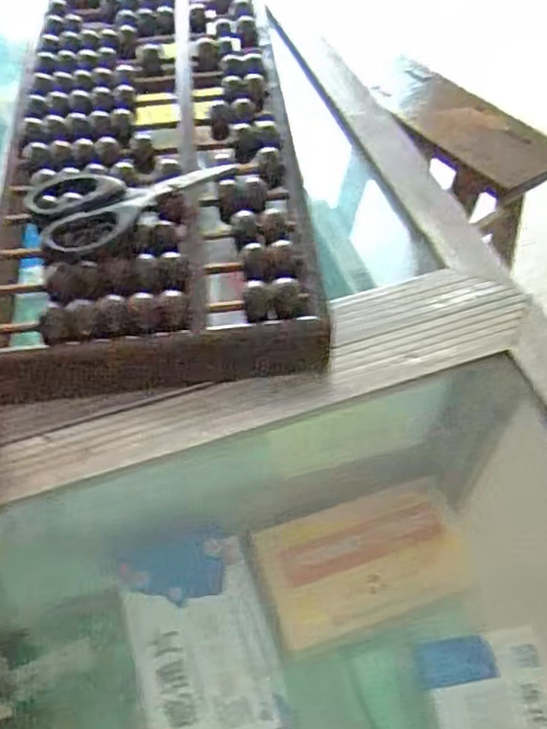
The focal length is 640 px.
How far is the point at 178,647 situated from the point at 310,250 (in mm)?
258

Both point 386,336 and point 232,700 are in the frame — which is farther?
point 232,700

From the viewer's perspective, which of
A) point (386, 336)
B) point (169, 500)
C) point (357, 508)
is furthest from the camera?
point (357, 508)

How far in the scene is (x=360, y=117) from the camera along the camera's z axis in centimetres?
46.3

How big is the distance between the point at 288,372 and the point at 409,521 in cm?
20.5

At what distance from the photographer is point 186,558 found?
42.9cm

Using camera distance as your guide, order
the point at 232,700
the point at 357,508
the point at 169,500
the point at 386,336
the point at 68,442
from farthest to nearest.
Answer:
1. the point at 357,508
2. the point at 169,500
3. the point at 232,700
4. the point at 386,336
5. the point at 68,442

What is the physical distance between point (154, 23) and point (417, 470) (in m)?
0.393

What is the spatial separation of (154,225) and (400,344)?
0.148m

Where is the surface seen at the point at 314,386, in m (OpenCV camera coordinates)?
(0.021, 0.011, 0.324)

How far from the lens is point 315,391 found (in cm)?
32.2

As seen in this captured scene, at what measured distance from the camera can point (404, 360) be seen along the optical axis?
33.2 cm

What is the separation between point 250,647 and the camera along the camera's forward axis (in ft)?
1.315

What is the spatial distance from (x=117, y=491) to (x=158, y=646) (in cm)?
10.1

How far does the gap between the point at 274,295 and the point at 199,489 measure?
0.554 ft

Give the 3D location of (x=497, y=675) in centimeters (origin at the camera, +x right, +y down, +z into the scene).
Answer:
(14.2, 19.8, 40.3)

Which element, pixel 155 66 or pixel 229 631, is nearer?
pixel 229 631

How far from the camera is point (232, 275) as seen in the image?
33.4 centimetres

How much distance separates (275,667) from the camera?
0.410 meters

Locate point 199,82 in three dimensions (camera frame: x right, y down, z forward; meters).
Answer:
(-0.051, -0.194, 0.446)

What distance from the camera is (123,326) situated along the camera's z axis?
0.313 m

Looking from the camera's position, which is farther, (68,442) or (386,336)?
(386,336)

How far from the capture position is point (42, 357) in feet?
1.002
